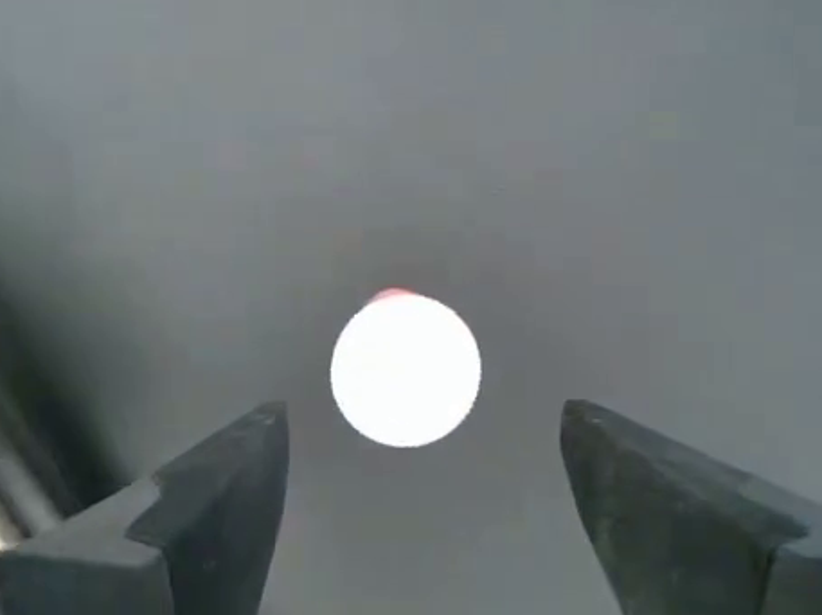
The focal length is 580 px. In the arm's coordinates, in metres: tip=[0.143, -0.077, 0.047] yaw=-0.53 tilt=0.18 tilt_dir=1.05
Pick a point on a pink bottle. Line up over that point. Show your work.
Pink bottle: at (407, 367)
Going straight down, the gripper lands at: (420, 427)
Error right in the picture ≈ -0.003 m
Error up in the picture ≈ 0.012 m
Picture right, in the arm's axes = (cos(yaw), sin(yaw)) = (cos(-0.53), sin(-0.53)) = (0.863, -0.506)
Picture up, in the arm's axes = (-sin(yaw), cos(yaw)) = (0.506, 0.863)
Move = error right * picture right + error up * picture up = -0.003 * (0.863, -0.506) + 0.012 * (0.506, 0.863) = (0.003, 0.012) m
Target = tip + move = (0.143, -0.077) + (0.003, 0.012) = (0.146, -0.065) m
Length of the move = sqrt(0.003^2 + 0.012^2) = 0.012 m
Lined up to begin with (within 0.02 m)? 0.012 < 0.02, so yes
